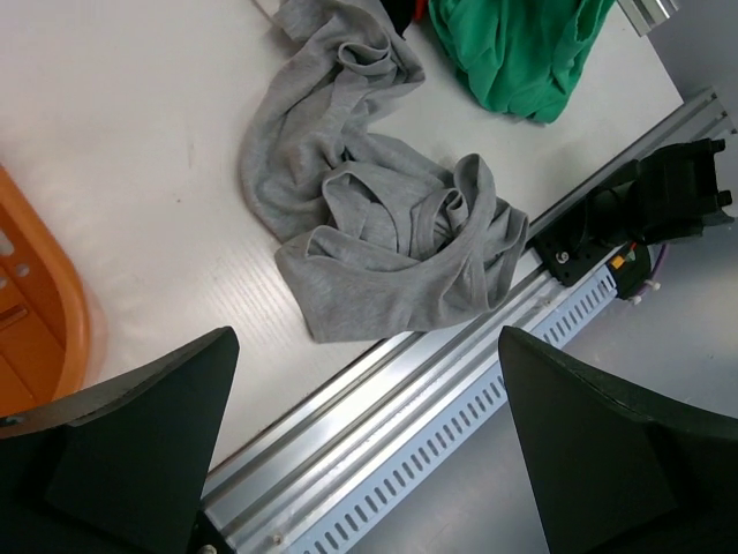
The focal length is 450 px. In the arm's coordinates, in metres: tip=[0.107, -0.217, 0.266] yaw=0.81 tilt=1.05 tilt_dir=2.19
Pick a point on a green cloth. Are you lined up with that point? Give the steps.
Green cloth: pixel (519, 52)
Going straight down, the gripper lands at: (276, 342)
Error right in the image ≈ 0.229 m
Error up in the image ≈ 0.293 m
Image right, in the arm's axes = (cos(yaw), sin(yaw)) = (cos(0.81), sin(0.81)) = (0.689, 0.724)
Image up, in the arm's axes = (-sin(yaw), cos(yaw)) = (-0.724, 0.689)
Move = error right × image right + error up × image up = 0.229 × (0.689, 0.724) + 0.293 × (-0.724, 0.689) = (-0.054, 0.368) m
Target = tip + move = (0.107, -0.217) + (-0.054, 0.368) = (0.053, 0.151) m
Length of the move = √((-0.054)² + 0.368²) = 0.372 m
Lined up (within 0.02 m)? 0.372 ≥ 0.02, so no
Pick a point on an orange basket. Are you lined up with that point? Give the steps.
Orange basket: pixel (44, 316)
Going straight down, the gripper lands at: (276, 342)
Error right in the image ≈ -0.169 m
Error up in the image ≈ 0.017 m
Image right, in the arm's axes = (cos(yaw), sin(yaw)) = (cos(0.81), sin(0.81)) = (0.689, 0.724)
Image up, in the arm's axes = (-sin(yaw), cos(yaw)) = (-0.724, 0.689)
Move = error right × image right + error up × image up = -0.169 × (0.689, 0.724) + 0.017 × (-0.724, 0.689) = (-0.129, -0.111) m
Target = tip + move = (0.107, -0.217) + (-0.129, -0.111) = (-0.022, -0.328) m
Length of the move = √((-0.129)² + (-0.111)²) = 0.170 m
Lined up (within 0.02 m)? 0.170 ≥ 0.02, so no
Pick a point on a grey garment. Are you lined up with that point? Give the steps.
Grey garment: pixel (400, 242)
Going straight down, the gripper lands at: (276, 342)
Error right in the image ≈ 0.105 m
Error up in the image ≈ 0.089 m
Image right, in the arm's axes = (cos(yaw), sin(yaw)) = (cos(0.81), sin(0.81)) = (0.689, 0.724)
Image up, in the arm's axes = (-sin(yaw), cos(yaw)) = (-0.724, 0.689)
Move = error right × image right + error up × image up = 0.105 × (0.689, 0.724) + 0.089 × (-0.724, 0.689) = (0.008, 0.137) m
Target = tip + move = (0.107, -0.217) + (0.008, 0.137) = (0.115, -0.080) m
Length of the move = √(0.008² + 0.137²) = 0.137 m
Lined up (within 0.02 m)? 0.137 ≥ 0.02, so no
